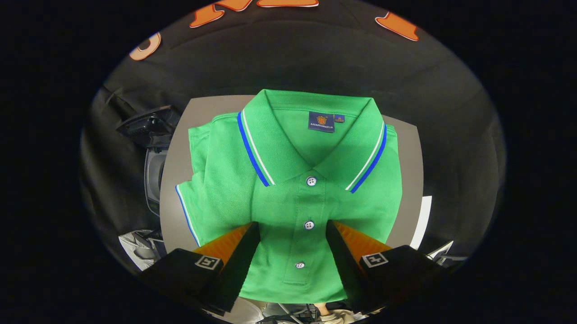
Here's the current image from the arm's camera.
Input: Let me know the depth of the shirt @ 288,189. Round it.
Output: 16 cm
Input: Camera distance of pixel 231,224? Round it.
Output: 14 cm
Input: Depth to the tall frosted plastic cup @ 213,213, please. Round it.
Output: not in this picture
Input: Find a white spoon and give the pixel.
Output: no white spoon visible
